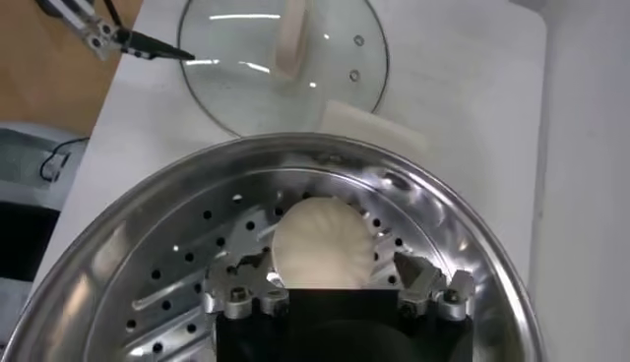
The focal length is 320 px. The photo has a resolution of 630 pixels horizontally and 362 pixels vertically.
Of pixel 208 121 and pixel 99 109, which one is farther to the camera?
pixel 99 109

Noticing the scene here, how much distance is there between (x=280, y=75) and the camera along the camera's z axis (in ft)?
1.294

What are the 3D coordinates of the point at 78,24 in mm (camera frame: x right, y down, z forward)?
(-187, -123, 248)

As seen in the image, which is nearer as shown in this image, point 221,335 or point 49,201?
point 221,335

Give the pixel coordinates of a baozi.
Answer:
(324, 246)

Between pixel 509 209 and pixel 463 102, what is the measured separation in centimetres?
16.6

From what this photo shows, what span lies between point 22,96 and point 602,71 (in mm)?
1535

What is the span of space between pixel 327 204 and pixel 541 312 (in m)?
0.377

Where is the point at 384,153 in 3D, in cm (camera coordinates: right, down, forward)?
(4.8, -2.1, 23.4)

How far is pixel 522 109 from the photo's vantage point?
489mm

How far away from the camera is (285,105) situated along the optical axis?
1.369 ft

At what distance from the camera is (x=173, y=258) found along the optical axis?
0.804 ft

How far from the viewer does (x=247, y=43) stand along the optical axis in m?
0.423

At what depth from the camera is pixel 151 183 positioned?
0.225 metres

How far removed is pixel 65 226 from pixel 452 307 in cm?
40.1

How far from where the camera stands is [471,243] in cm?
20.6

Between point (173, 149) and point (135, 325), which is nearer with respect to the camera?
point (135, 325)

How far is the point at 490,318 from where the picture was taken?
0.226 meters
